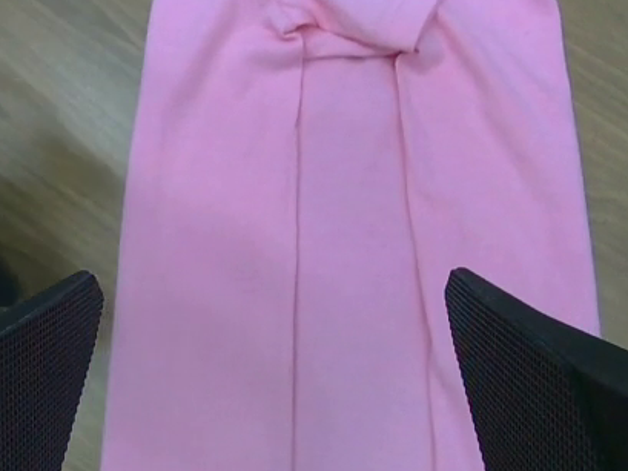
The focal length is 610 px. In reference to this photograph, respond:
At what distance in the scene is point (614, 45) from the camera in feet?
1.116

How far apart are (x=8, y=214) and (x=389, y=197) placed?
0.697 ft

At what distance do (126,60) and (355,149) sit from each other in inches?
5.63

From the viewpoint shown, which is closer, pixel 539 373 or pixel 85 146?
pixel 539 373

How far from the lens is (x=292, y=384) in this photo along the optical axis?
1.038 feet

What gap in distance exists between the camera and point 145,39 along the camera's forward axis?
1.137 ft

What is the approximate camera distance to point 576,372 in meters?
0.087

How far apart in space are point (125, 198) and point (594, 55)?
274 millimetres

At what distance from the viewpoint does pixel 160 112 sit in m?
0.337

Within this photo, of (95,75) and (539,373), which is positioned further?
(95,75)

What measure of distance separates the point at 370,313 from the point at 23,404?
9.00 inches

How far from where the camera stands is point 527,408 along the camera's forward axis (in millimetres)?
103

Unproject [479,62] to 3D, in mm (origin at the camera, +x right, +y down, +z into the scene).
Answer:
(93, -98, 340)

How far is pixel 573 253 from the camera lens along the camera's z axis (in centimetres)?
32.3

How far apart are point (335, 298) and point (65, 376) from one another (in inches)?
8.09

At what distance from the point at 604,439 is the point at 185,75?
306mm

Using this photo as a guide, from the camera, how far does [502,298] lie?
0.123 metres

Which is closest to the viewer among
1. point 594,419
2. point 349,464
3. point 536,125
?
point 594,419

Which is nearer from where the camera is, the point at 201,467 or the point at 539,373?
the point at 539,373

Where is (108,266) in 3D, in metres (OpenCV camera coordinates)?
(-0.112, 0.017, 0.328)

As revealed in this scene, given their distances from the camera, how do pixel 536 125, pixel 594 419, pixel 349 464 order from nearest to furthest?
pixel 594 419 < pixel 349 464 < pixel 536 125

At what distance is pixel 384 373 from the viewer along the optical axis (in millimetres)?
317

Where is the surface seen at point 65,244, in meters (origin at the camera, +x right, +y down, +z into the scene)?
(-0.137, 0.005, 0.330)
